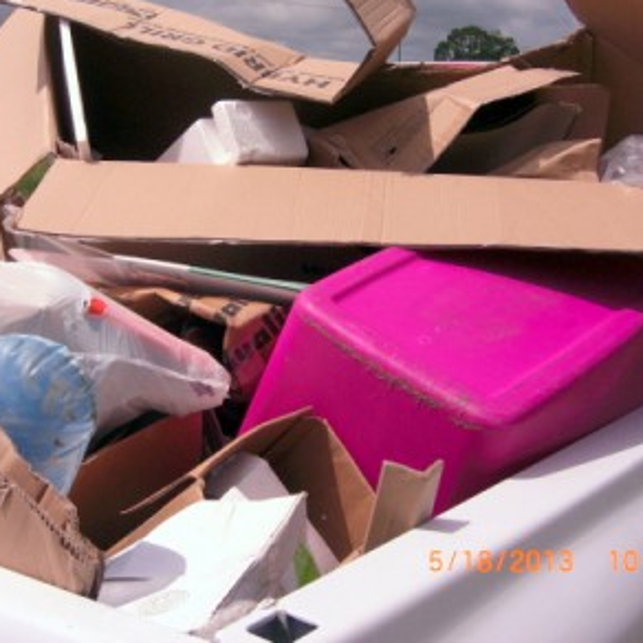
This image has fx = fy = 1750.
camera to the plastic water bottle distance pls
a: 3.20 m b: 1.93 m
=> b: 1.93 m
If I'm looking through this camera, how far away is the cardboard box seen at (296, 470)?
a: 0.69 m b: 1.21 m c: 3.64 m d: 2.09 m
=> d: 2.09 m
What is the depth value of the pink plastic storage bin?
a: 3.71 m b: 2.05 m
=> b: 2.05 m
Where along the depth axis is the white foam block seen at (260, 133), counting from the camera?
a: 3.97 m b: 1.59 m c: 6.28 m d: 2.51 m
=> d: 2.51 m
